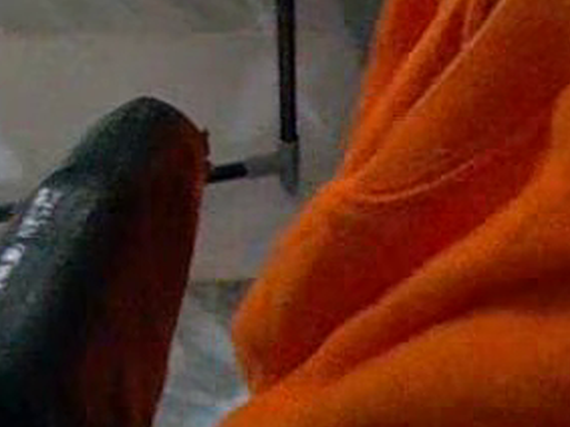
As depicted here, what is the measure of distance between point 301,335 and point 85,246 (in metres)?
0.036

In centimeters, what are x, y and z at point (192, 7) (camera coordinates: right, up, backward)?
(-11.3, 25.1, -97.8)

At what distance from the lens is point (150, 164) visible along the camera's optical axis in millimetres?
82

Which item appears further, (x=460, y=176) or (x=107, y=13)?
(x=107, y=13)

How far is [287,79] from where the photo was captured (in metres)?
0.775

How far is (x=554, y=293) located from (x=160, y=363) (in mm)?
38

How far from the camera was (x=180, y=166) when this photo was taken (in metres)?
0.090

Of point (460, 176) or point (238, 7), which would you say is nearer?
point (460, 176)

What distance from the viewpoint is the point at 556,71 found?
6.6 centimetres

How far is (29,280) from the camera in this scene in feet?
0.212

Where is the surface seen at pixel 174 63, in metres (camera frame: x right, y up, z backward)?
(-0.128, 0.176, -0.945)

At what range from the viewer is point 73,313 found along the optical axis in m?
0.064

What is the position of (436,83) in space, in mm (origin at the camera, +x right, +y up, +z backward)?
(15, 13, -77)

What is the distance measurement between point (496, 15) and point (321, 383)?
0.038m

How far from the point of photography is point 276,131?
895 mm

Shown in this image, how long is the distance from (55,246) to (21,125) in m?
0.878

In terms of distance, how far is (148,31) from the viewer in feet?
3.154

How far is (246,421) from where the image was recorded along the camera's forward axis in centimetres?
8.6

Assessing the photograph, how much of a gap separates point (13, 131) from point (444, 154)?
87.7cm

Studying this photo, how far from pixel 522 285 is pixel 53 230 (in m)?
0.038
